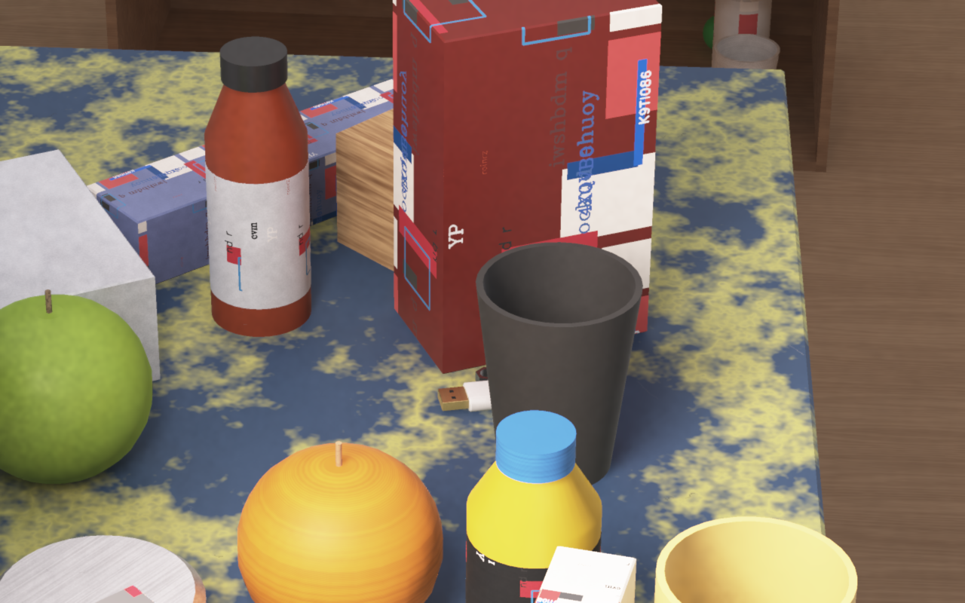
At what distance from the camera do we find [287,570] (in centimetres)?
115.0

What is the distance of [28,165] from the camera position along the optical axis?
4.639 ft

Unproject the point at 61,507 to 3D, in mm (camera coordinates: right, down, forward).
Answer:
(-178, 87, 1270)

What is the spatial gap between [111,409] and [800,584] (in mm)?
304

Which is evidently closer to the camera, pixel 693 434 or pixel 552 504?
pixel 552 504

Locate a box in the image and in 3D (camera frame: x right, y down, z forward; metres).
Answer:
(516, 147), at (0.015, -0.068, 1.317)

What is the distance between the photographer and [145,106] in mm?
1587

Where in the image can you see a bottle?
[528, 509]

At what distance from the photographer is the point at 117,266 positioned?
1334 millimetres

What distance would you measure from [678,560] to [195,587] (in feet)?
0.624

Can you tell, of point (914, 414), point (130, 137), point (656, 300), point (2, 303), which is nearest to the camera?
point (2, 303)

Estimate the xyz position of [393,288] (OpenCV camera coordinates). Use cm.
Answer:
(-4.2, -0.6, 142.9)

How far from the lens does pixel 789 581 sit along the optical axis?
1136 millimetres

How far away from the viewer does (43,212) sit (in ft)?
4.511

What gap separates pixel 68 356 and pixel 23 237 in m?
0.130

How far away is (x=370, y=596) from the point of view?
1.152 meters

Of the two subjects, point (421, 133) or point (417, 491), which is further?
point (421, 133)

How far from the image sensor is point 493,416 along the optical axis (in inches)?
50.62

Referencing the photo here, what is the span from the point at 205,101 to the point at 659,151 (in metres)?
0.244
